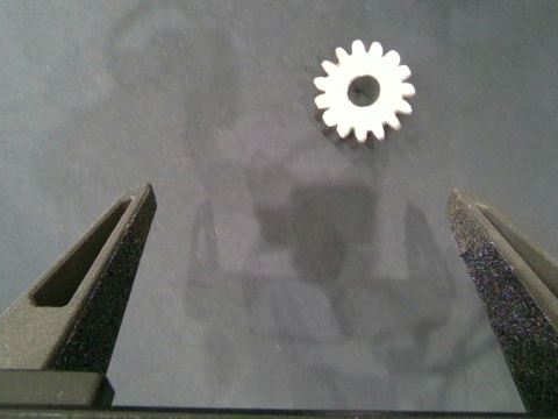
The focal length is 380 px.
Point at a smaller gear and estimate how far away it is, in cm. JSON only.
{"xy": [364, 87], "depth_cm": 17.5}
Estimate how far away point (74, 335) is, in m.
0.073
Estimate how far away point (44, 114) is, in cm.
19.5
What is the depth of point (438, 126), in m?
0.186
